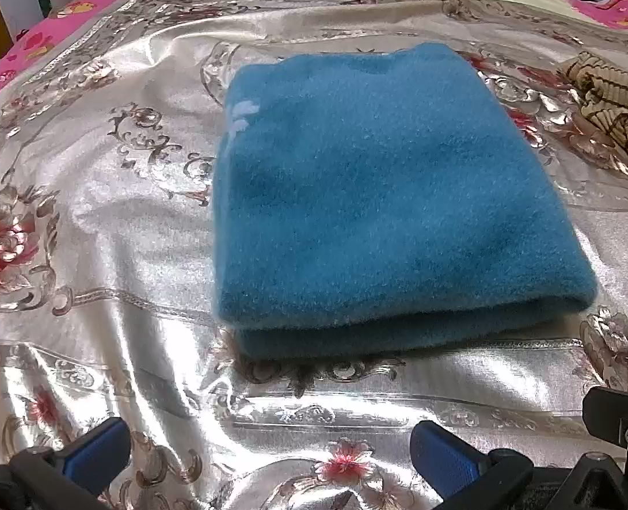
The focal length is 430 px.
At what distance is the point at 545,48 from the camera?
1.941ft

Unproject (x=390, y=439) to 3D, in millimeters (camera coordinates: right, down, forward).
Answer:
(39, 89, 193)

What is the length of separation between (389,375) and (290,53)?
417 millimetres

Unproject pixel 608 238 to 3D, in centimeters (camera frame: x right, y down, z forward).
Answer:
(23.9, -2.4, 28.7)

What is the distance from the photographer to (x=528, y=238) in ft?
0.693

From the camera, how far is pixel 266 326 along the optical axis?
196 mm

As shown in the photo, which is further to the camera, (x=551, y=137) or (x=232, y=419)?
(x=551, y=137)

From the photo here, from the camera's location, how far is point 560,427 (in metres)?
0.190

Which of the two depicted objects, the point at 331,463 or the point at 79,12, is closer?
the point at 331,463

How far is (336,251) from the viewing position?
0.211 meters

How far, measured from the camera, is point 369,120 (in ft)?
0.873

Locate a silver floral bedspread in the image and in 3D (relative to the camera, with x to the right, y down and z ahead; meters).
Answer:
(49, 281), at (-0.178, 0.012, 0.251)

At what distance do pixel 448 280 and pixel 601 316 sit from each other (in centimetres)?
14.1

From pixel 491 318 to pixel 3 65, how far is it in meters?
0.941

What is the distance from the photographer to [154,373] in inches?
8.24

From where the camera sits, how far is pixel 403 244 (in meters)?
0.208

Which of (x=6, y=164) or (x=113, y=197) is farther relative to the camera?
(x=6, y=164)

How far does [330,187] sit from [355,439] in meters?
0.134
